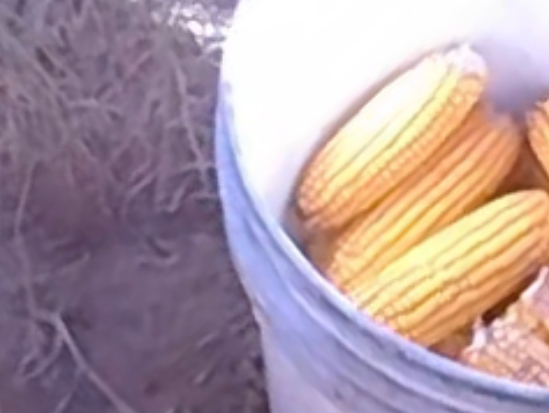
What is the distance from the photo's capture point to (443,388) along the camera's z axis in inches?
20.56

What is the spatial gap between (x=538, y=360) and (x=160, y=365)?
32.7 centimetres

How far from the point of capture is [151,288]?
975 mm

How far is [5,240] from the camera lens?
3.173 ft

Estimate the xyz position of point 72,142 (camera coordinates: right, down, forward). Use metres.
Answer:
(-0.141, -0.045, 0.990)

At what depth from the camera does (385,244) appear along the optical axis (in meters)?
0.789

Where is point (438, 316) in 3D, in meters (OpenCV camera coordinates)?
(0.089, 0.060, 0.732)

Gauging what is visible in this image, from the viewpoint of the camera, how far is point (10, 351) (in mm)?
913

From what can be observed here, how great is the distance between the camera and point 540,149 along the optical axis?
79.5 cm

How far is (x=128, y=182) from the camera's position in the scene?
0.995m

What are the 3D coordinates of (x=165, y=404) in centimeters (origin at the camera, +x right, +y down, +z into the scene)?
(-7.1, 13.2, 92.7)

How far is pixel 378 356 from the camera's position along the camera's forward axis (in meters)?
0.533

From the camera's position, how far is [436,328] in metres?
0.731
